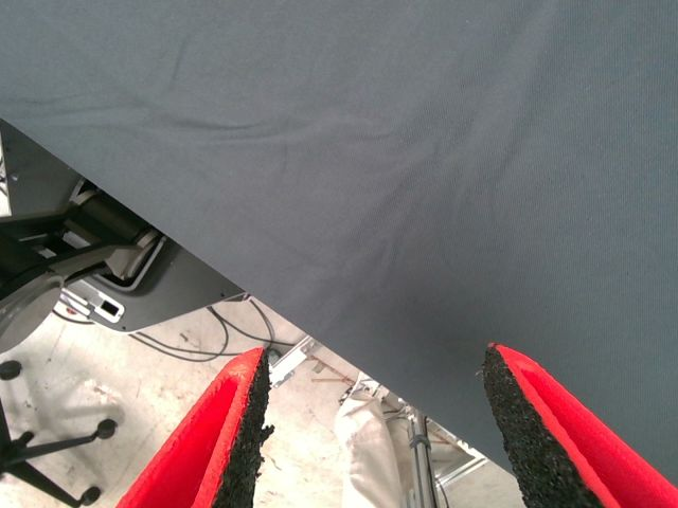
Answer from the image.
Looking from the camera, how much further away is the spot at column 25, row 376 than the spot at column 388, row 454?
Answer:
0.387 metres.
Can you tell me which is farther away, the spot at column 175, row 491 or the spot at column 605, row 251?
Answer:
The spot at column 605, row 251.
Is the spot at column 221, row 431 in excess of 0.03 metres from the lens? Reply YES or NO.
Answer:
YES.
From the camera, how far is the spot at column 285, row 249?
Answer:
0.266 metres.
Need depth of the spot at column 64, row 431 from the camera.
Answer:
1.644 metres.
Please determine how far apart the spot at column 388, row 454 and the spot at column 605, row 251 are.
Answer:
1.068 metres.
